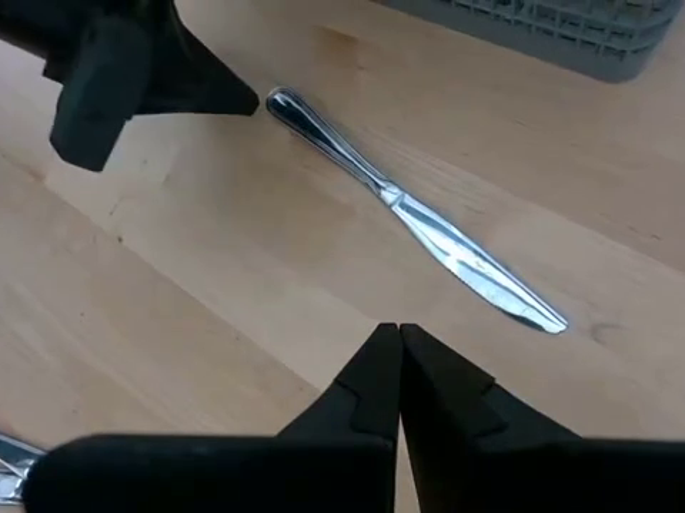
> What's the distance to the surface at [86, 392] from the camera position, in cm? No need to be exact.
30 centimetres
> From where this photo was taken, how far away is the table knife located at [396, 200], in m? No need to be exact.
0.26 metres
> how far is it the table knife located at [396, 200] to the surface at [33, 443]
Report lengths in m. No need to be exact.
0.28 metres
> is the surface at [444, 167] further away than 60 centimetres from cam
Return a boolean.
False
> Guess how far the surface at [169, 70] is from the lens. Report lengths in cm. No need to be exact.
24 centimetres
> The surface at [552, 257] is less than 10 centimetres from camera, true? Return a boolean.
False
